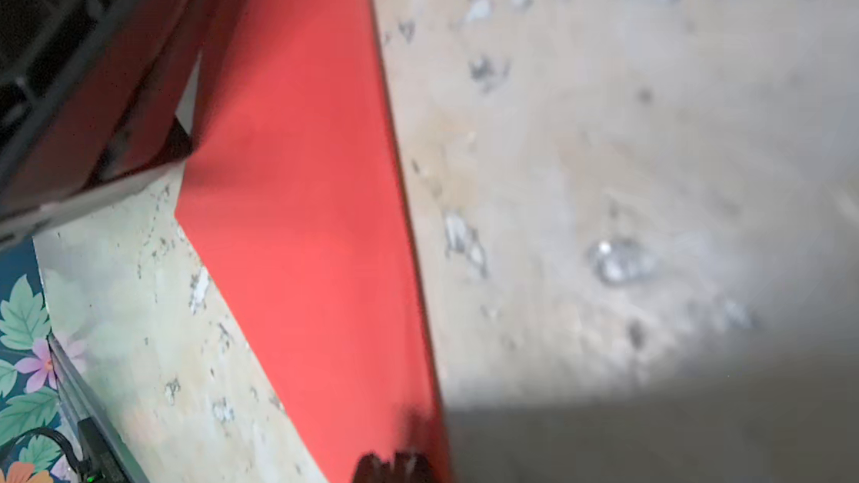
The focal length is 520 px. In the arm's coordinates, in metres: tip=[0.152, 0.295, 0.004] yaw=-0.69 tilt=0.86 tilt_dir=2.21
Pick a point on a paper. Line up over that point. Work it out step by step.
Paper: at (311, 184)
Spot straight below the gripper: (397, 470)
Error right in the picture ≈ -0.025 m
Error up in the picture ≈ 0.047 m
Picture right, in the arm's axes = (cos(yaw), sin(yaw)) = (cos(-0.69), sin(-0.69)) = (0.771, -0.637)
Picture up, in the arm's axes = (-sin(yaw), cos(yaw)) = (0.637, 0.771)
Move = error right × picture right + error up × picture up = -0.025 × (0.771, -0.637) + 0.047 × (0.637, 0.771) = (0.011, 0.052) m
Goal = tip + move = (0.152, 0.295) + (0.011, 0.052) = (0.163, 0.347) m
Length of the move = √(0.011² + 0.052²) = 0.053 m
Lined up before moving (within 0.02 m)? 0.053 ≥ 0.02, so no
